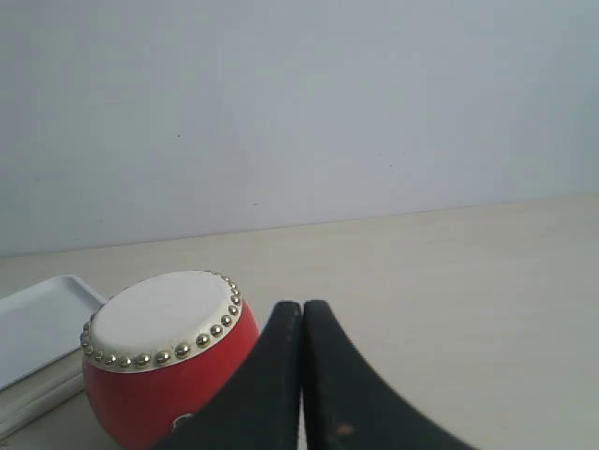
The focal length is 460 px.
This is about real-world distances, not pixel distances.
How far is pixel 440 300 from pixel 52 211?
57.0 centimetres

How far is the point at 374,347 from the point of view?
0.434 meters

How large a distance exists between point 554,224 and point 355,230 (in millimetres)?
257

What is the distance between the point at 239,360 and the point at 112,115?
430 mm

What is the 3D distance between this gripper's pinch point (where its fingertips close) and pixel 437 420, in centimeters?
28.5

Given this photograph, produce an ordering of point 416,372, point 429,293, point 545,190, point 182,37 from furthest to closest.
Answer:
1. point 545,190
2. point 182,37
3. point 429,293
4. point 416,372

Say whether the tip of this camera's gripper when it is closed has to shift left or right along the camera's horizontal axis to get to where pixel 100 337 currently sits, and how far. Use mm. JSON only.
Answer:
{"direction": "left", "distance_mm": 143}

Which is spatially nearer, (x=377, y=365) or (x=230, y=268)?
(x=377, y=365)

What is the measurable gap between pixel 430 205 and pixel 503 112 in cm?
15.9

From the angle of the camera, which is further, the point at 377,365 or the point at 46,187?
the point at 46,187

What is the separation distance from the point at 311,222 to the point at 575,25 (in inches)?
16.60

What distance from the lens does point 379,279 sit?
0.536 m

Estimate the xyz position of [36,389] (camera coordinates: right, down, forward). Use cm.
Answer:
(-25.1, 17.5, 44.7)

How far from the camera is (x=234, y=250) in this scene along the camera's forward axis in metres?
0.654

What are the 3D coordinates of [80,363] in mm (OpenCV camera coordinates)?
(-222, 158, 473)

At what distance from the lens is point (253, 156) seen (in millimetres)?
651

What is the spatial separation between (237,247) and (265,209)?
0.073 meters

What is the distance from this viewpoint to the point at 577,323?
1.405 ft

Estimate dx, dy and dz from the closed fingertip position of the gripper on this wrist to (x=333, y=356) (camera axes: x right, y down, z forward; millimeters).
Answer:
(5, -5, -32)

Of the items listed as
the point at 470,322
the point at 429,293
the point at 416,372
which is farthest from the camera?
the point at 429,293

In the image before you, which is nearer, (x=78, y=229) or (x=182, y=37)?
(x=182, y=37)

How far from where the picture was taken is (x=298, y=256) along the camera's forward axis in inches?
24.10

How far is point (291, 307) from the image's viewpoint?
0.110 m

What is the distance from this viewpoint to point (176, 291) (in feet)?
1.221

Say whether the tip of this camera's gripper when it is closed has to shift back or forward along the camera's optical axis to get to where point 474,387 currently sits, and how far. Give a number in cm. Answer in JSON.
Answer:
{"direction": "forward", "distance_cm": 25.7}

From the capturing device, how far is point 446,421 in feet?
1.149

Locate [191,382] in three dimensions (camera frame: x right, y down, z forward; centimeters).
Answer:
(-7.2, 11.8, 31.5)
